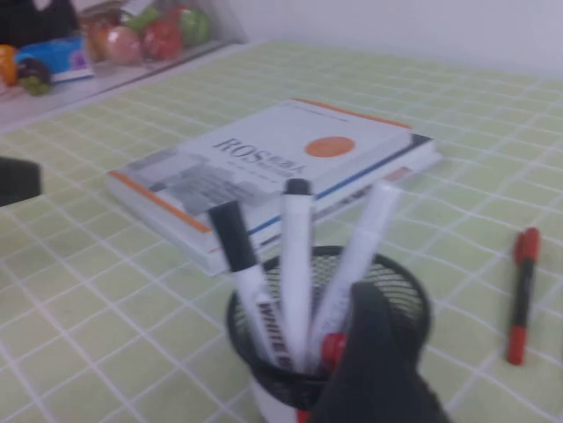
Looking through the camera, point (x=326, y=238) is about 0.462 m away.
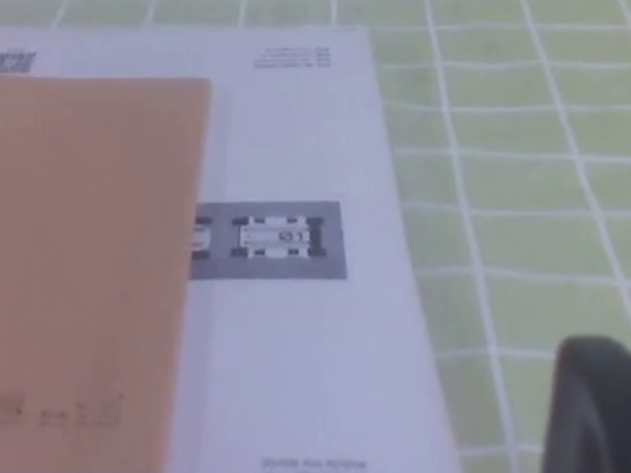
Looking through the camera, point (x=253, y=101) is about 0.447 m away.
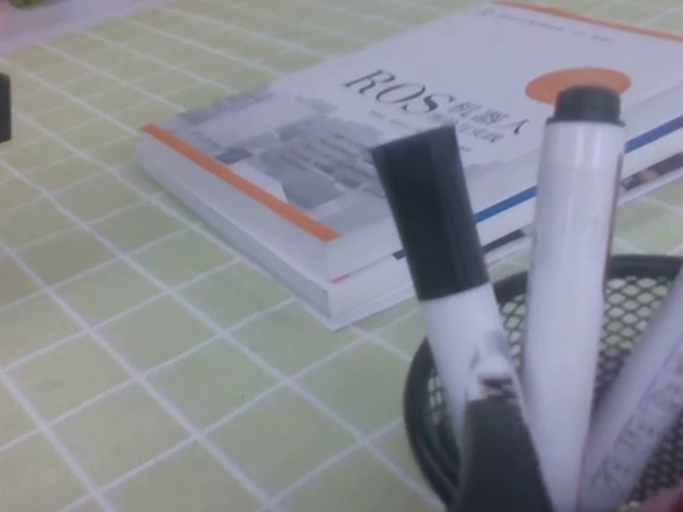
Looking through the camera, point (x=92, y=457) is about 0.315 m away.
